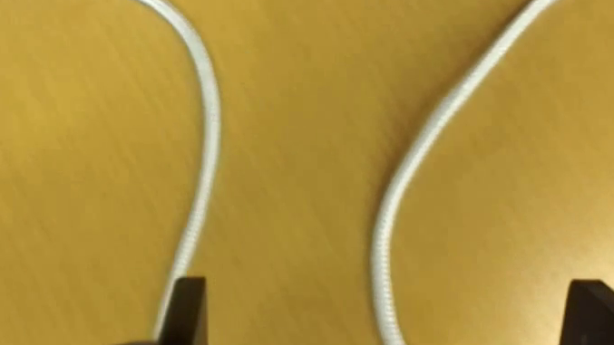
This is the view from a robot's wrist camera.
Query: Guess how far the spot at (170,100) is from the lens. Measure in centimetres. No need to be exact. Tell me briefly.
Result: The estimated depth of the spot at (170,100) from the camera is 28 cm.
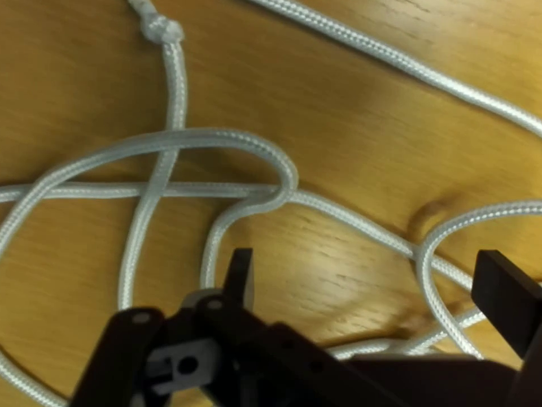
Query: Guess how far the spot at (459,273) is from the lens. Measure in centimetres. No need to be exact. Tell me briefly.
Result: The estimated depth of the spot at (459,273) from the camera is 18 cm.
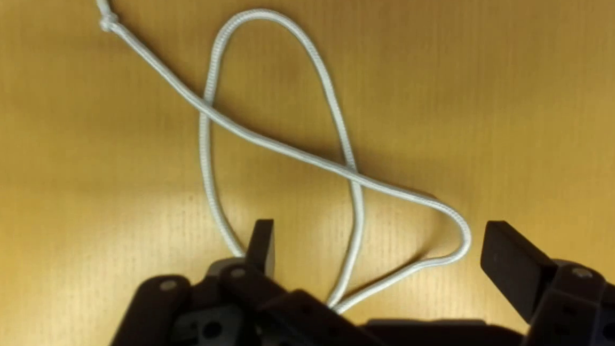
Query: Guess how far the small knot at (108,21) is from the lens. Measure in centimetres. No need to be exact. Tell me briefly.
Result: The estimated depth of the small knot at (108,21) from the camera is 24 cm.
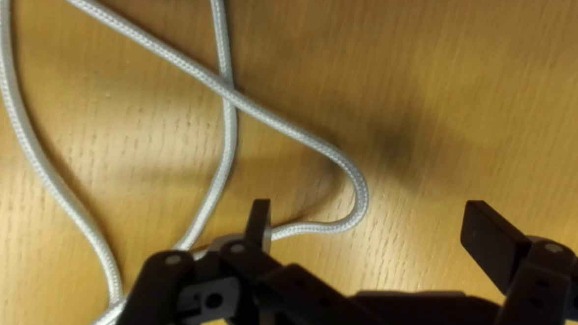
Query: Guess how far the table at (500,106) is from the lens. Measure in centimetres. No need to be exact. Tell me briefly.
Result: The estimated depth of the table at (500,106) from the camera is 18 cm.
